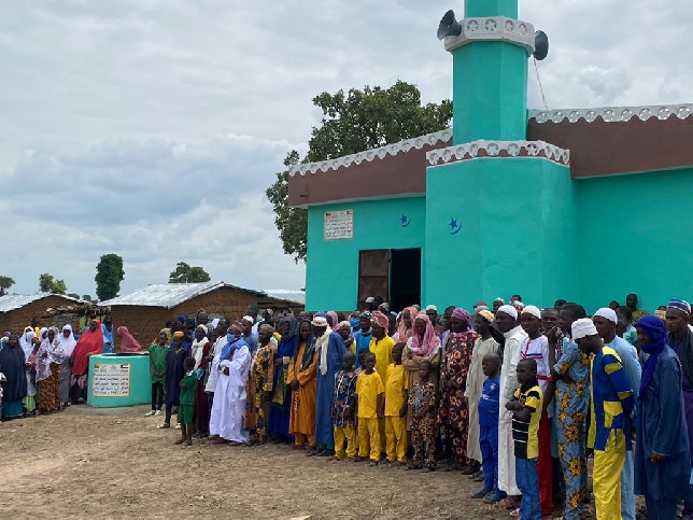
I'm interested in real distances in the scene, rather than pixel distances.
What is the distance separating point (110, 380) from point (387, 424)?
7.45 meters

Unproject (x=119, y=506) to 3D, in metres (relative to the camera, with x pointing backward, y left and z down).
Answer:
(-7.59, 1.99, 2.17)

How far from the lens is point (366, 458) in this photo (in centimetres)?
883

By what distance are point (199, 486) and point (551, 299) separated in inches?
262

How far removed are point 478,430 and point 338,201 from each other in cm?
978

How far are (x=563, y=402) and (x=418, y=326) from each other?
2702 millimetres

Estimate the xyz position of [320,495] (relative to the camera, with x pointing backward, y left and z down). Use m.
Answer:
(-7.45, 0.22, 2.09)

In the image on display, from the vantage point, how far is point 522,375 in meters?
5.91

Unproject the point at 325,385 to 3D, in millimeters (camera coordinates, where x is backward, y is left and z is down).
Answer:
(-9319, 224, 1406)

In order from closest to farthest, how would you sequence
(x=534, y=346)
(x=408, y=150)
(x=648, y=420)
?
(x=648, y=420) < (x=534, y=346) < (x=408, y=150)

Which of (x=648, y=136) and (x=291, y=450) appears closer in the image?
(x=291, y=450)

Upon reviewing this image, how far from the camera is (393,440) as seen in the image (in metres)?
8.53

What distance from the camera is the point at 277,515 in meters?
6.91

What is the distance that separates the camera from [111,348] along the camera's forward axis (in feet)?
55.8

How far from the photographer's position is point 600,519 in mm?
5376

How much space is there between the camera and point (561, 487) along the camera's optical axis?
652 centimetres

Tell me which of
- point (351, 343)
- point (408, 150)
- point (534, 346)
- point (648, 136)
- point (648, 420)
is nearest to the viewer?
point (648, 420)

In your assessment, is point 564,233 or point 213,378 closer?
point 213,378

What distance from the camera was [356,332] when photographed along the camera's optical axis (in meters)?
9.92

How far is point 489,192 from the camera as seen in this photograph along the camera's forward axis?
12.5m

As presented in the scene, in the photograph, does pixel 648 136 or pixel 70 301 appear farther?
pixel 70 301

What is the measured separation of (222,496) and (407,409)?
6.48 feet

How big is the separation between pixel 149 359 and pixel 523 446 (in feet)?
32.0
